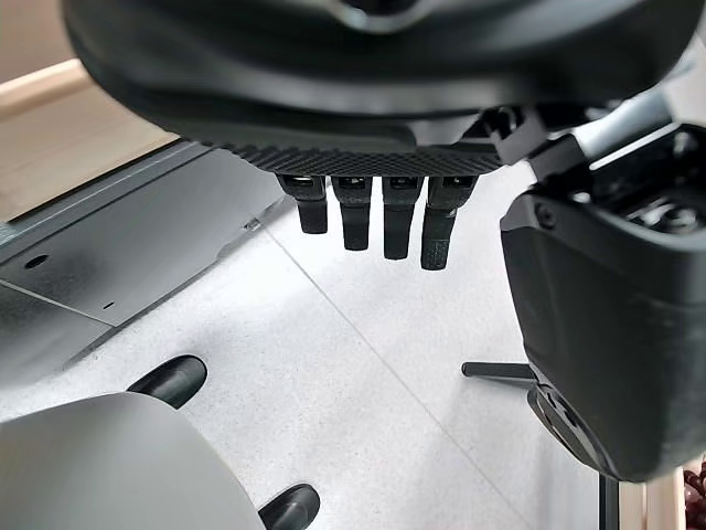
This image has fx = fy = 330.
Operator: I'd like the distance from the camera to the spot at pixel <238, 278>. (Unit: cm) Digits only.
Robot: 58.5
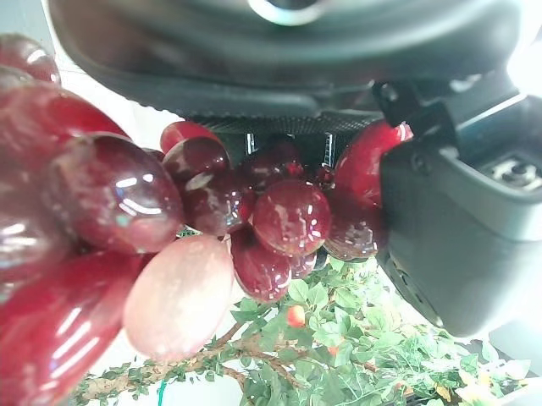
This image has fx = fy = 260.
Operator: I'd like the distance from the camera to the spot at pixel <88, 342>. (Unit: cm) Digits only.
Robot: 6.8
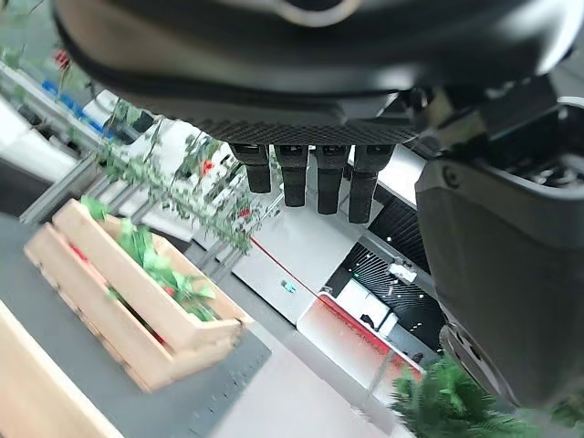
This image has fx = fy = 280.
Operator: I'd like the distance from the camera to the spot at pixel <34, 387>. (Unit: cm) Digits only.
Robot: 21.3
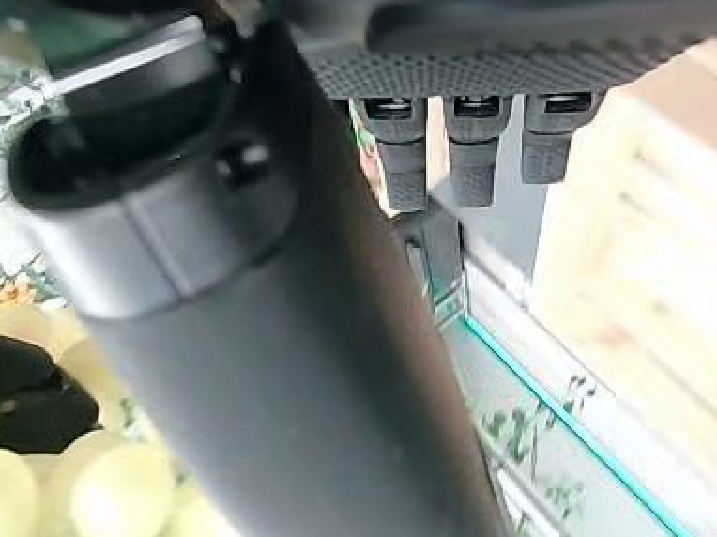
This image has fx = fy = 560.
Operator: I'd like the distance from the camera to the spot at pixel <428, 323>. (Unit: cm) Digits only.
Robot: 7.2
